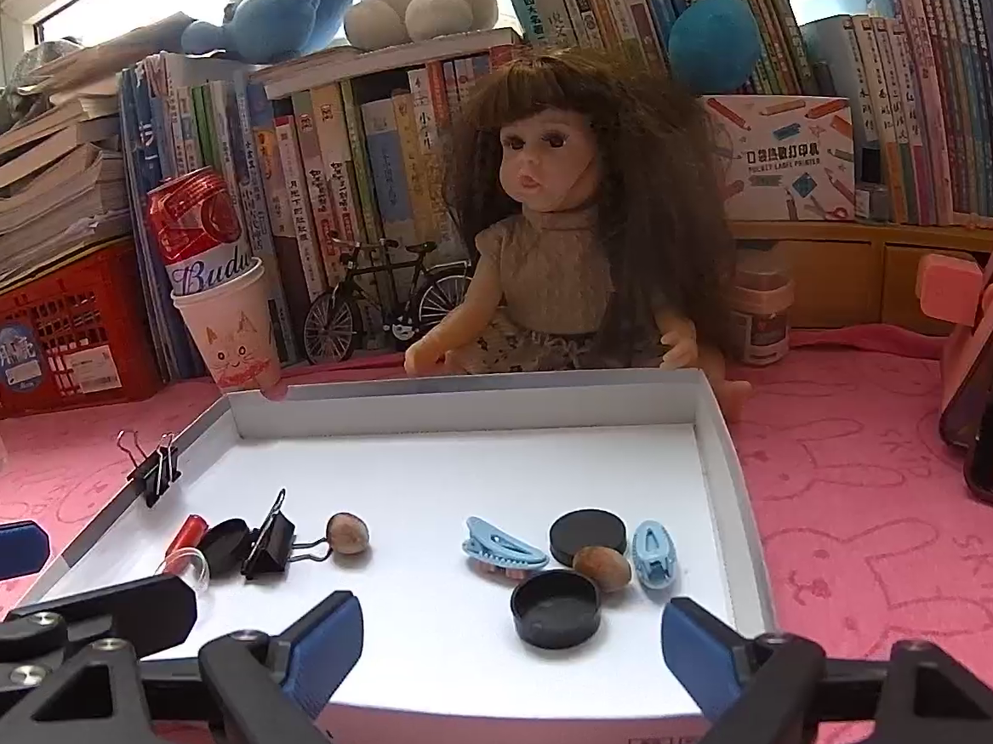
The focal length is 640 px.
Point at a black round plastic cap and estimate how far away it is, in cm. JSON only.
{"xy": [556, 608], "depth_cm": 23.5}
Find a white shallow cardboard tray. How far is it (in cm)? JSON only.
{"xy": [729, 496], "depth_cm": 25.6}
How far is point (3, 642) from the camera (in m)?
0.09
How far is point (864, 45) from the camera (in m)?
0.35
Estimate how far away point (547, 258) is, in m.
0.39
